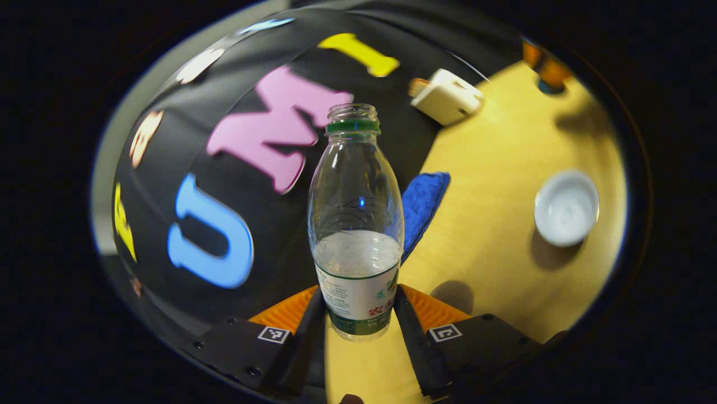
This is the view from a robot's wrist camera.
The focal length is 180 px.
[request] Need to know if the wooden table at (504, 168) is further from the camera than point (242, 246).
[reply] no
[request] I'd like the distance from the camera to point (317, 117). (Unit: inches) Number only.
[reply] 16.6
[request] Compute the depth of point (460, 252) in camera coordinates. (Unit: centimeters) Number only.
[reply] 25.0
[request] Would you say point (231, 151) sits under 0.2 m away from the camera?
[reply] no
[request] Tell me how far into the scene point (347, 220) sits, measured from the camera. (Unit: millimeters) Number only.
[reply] 91
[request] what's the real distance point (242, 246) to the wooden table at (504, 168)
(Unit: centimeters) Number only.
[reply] 62.6
